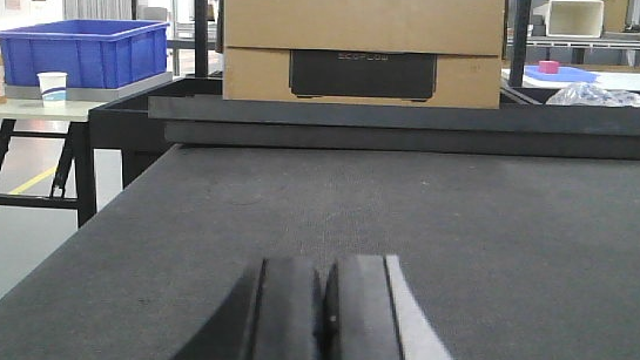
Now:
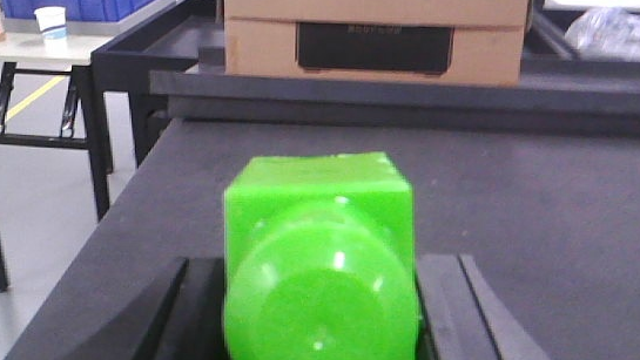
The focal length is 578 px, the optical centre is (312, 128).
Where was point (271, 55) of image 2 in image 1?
[266, 83]
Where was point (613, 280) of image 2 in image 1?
[603, 244]
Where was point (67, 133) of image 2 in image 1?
[58, 193]
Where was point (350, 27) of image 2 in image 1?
[340, 55]
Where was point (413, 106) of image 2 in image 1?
[402, 128]
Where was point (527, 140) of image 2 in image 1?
[512, 159]
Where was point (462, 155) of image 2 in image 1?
[450, 168]
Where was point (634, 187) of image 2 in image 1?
[618, 188]
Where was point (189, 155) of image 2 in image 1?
[185, 167]
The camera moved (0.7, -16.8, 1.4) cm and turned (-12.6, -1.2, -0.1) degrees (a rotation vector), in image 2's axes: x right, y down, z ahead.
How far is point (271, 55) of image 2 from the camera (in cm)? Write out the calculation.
In image 1: (266, 83)
Lens distortion: small
Without the rotation = (266, 83) rotated by (12.6, 1.2, 0.1) degrees = (277, -49)
Shift in y = -49 - 55 = -104 px
Pixels from centre = -49 - 128 = -177 px
Depth = (focal length * move down - pixels from centre * move ahead) / shift = (578 * (-16.8) - (-177) * 1.4) / (-104) = (-9710.4 - (-247.8)) / (-104) = -9462.6 / (-104) = 91.0 cm
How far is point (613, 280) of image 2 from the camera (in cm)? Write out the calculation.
In image 1: (603, 244)
Lens distortion: small
Without the rotation = (603, 244) rotated by (12.6, 1.2, 0.1) degrees = (612, 116)
Shift in y = 116 - 280 = -164 px
Pixels from centre = 116 - 128 = -12 px
Depth = (focal length * move down - pixels from centre * move ahead) / shift = (578 * (-16.8) - (-12) * 1.4) / (-164) = (-9710.4 - (-16.8)) / (-164) = -9693.6 / (-164) = 59.1 cm
